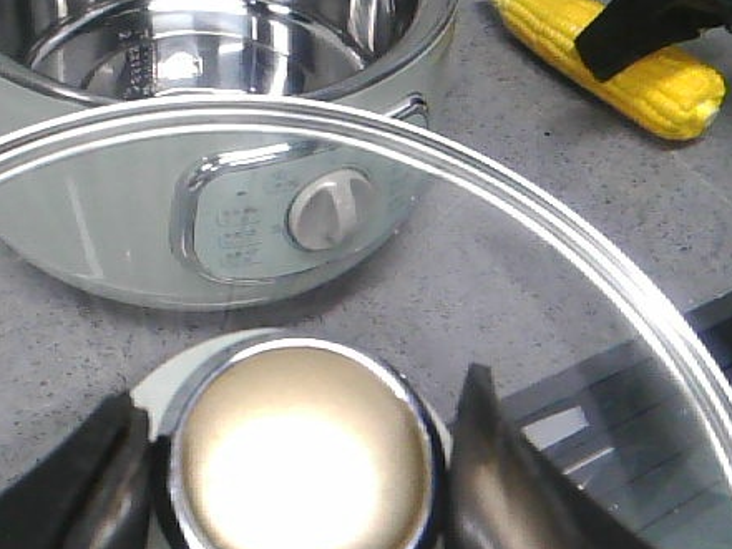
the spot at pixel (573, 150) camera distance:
51.3cm
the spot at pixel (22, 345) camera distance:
37.5cm
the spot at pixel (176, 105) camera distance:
20.3cm
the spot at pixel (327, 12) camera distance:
46.6cm
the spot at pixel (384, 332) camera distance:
40.7cm
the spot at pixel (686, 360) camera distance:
18.8cm
